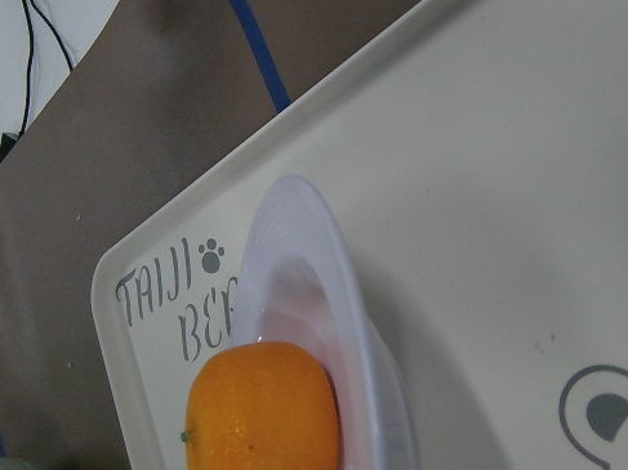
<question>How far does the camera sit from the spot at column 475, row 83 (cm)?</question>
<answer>23.9</answer>
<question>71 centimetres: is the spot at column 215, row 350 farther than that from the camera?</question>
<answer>no</answer>
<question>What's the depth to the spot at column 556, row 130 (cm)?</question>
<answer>22.0</answer>
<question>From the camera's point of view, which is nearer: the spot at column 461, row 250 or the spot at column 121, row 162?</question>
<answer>spot at column 461, row 250</answer>
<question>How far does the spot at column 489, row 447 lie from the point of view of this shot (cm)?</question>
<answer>23.9</answer>
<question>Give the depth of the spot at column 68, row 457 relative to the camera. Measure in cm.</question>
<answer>43.9</answer>
